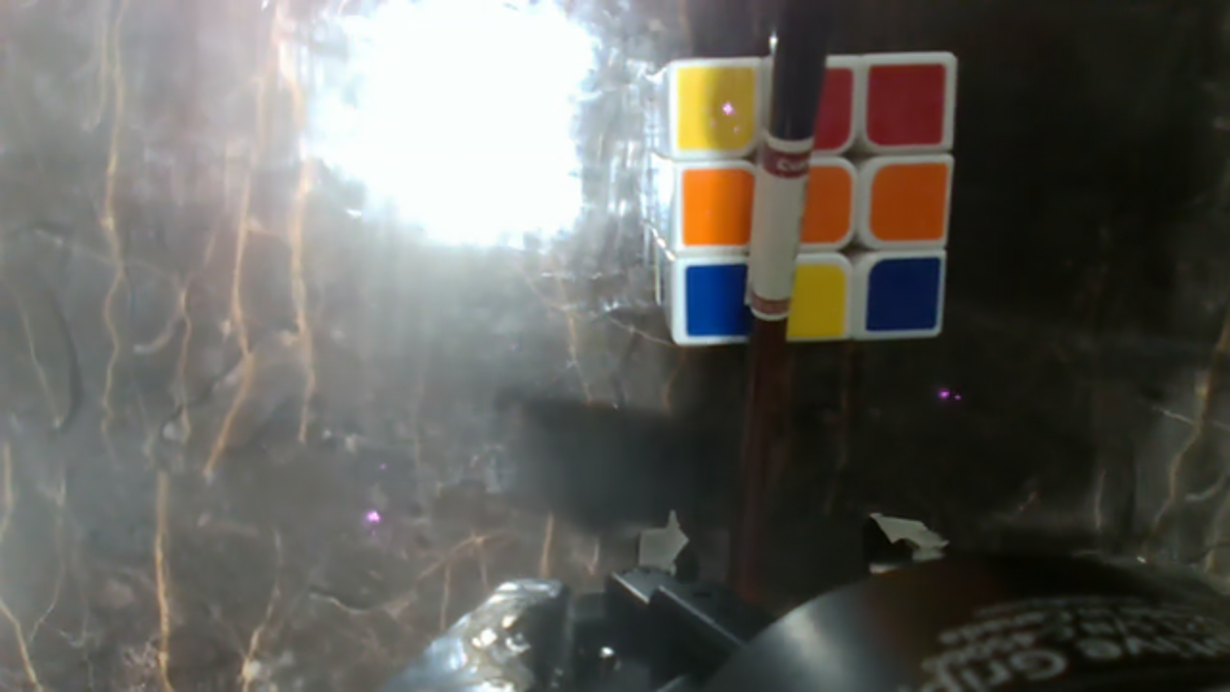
> The cube near x=898, y=277: how wide? In mm, please.
~17 mm
> Work out how far the cube near x=898, y=277 is from the camera's viewpoint. In mm, please.
~175 mm
